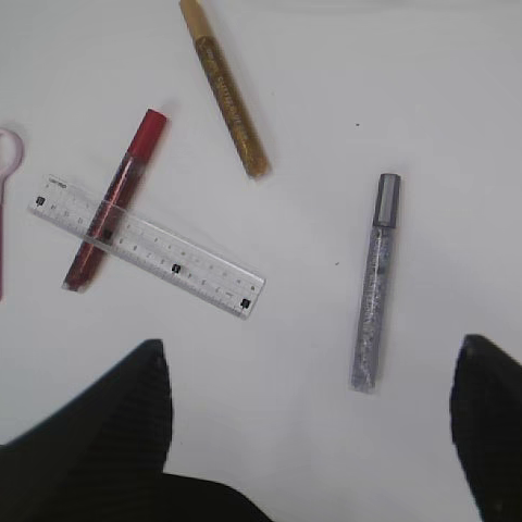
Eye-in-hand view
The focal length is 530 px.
What's the straight-line gap from fingertip to the silver glue pen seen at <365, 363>? Use a full sentence. Measured from the fingertips, the silver glue pen is 19.5 cm away.
Does the ruler seen at <143, 244> lie on the left-hand or right-hand side of the gripper? Use a full sentence. From the hand's current position, the ruler seen at <143, 244> is to the left.
How far is the ruler seen at <143, 244> in front of your fingers, counting only the direction they point? Use a full sentence. Ignoring sideways offset, the ruler seen at <143, 244> is ahead of the fingertips along the gripper's axis by 21.6 cm.
